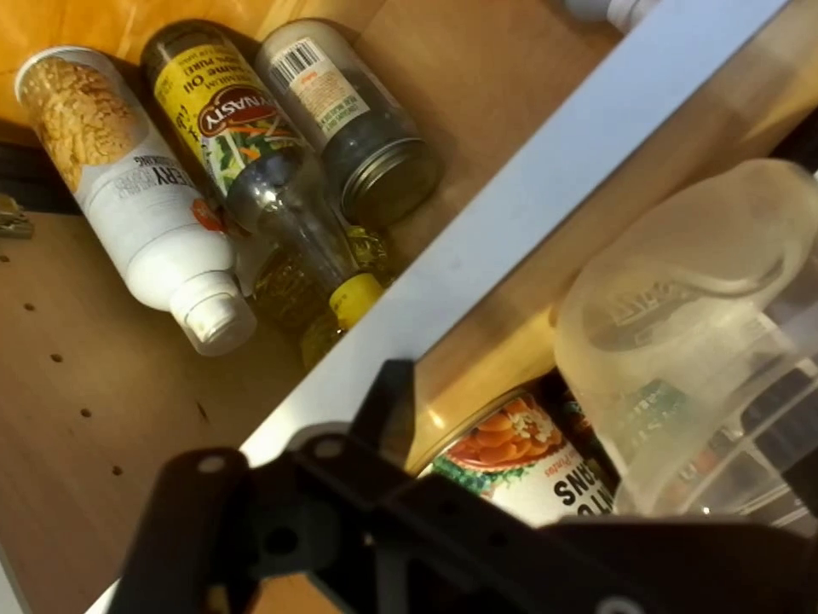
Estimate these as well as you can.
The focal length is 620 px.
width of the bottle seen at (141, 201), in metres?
0.054 m
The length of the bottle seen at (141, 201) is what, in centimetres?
20.0 cm
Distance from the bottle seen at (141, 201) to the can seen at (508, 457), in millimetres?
223 mm
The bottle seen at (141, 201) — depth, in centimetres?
31.7 cm
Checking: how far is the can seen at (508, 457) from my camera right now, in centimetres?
27.4 cm
